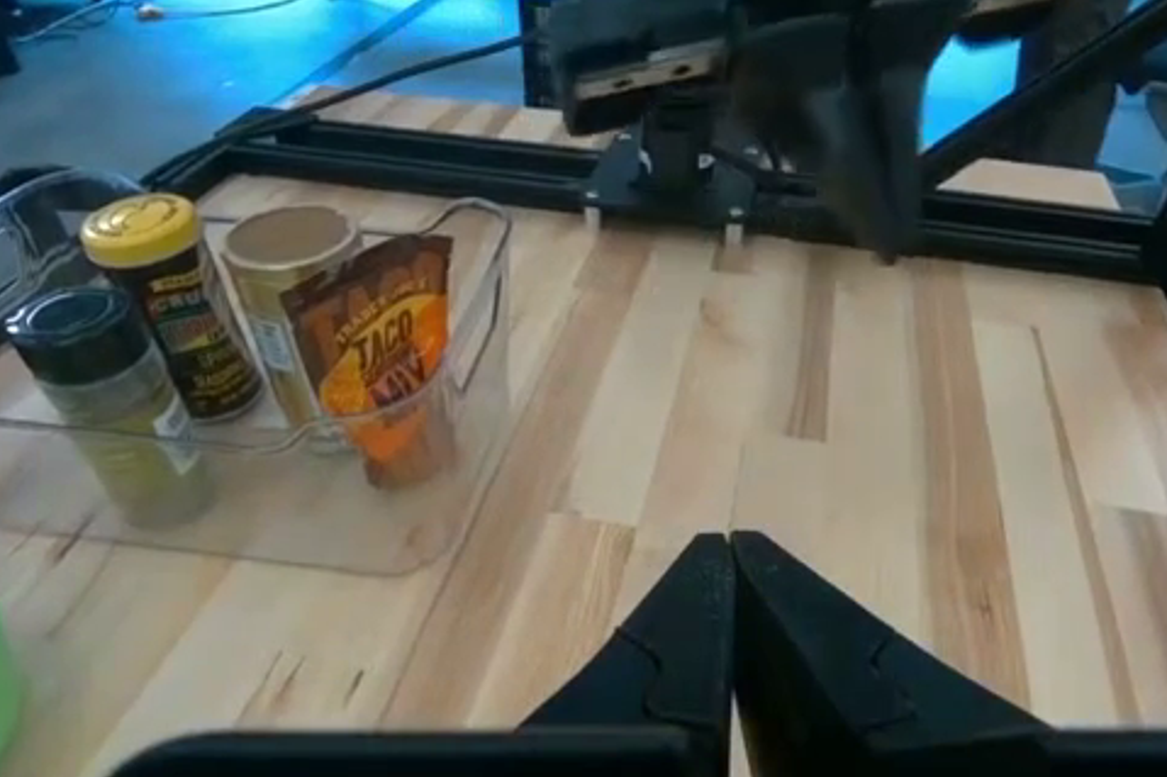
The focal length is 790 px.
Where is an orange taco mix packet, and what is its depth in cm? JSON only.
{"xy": [388, 344], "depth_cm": 35.5}
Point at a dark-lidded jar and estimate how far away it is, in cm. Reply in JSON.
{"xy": [93, 386], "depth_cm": 31.5}
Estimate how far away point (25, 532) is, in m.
0.367
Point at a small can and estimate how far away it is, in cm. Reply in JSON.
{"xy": [291, 256], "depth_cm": 34.3}
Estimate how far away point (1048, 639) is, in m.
0.344
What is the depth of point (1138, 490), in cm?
41.2
